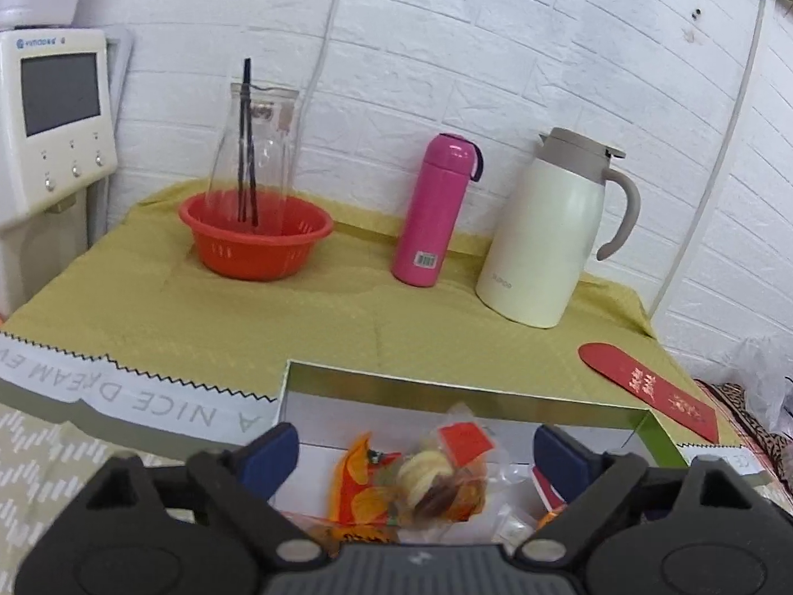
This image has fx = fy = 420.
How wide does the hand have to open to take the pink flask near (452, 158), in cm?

6.2

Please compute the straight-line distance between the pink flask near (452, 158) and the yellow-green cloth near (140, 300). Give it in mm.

388

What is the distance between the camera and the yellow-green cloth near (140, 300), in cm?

34.1

